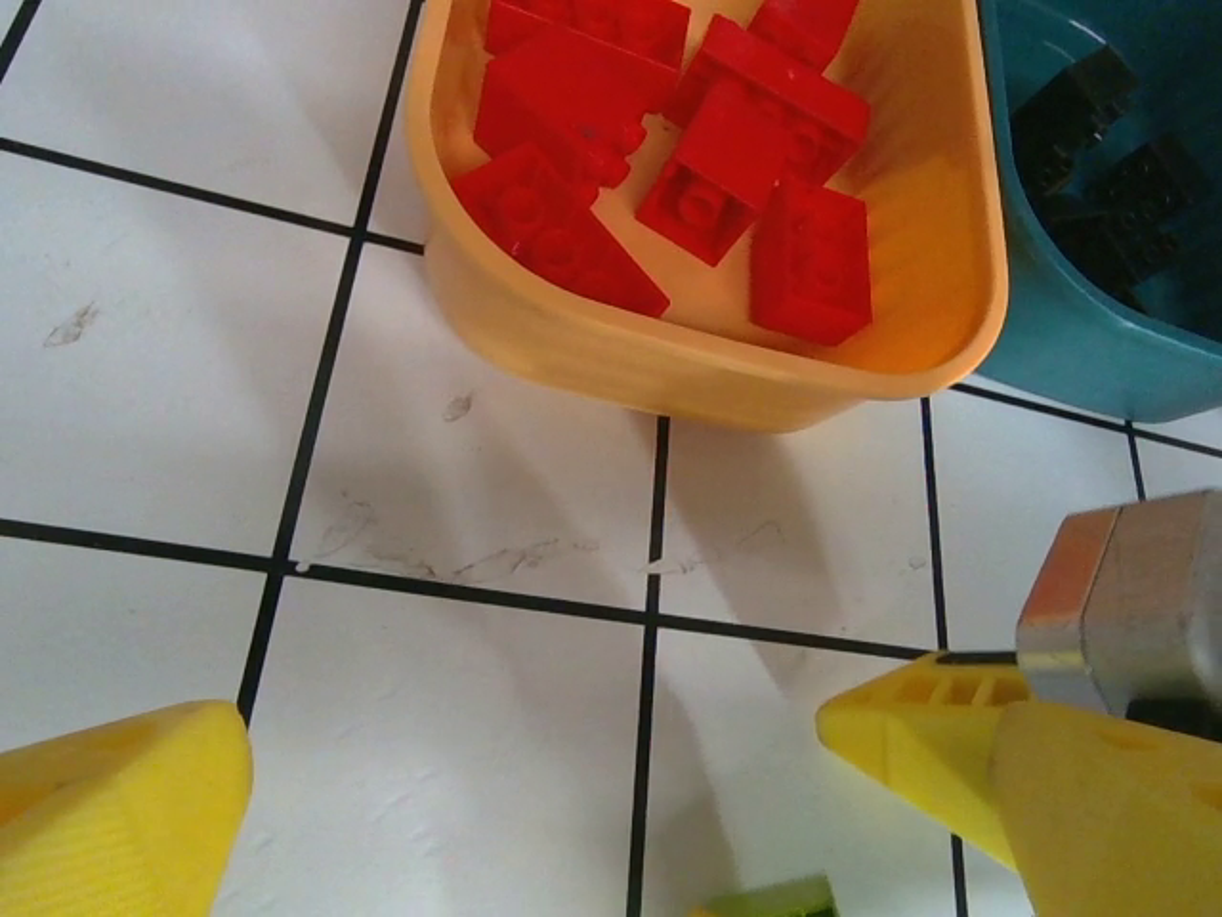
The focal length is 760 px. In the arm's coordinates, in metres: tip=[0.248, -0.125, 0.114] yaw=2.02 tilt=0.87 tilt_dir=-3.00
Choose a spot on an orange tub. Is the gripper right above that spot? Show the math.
Orange tub: pixel (571, 363)
Going straight down, the gripper lands at: (469, 741)
Error right in the picture ≈ 0.014 m
Error up in the picture ≈ 0.090 m
Picture right, in the arm's axes = (cos(yaw), sin(yaw)) = (cos(2.02), sin(2.02)) = (-0.434, 0.901)
Picture up, in the arm's axes = (-sin(yaw), cos(yaw)) = (-0.901, -0.434)
Move = error right · picture right + error up · picture up = 0.014 · (-0.434, 0.901) + 0.090 · (-0.901, -0.434) = (-0.087, -0.026) m
Target = tip + move = (0.248, -0.125) + (-0.087, -0.026) = (0.161, -0.151) m
Length of the move = √((-0.087)² + (-0.026)²) = 0.091 m
Lined up (within 0.02 m)? 0.091 ≥ 0.02, so no
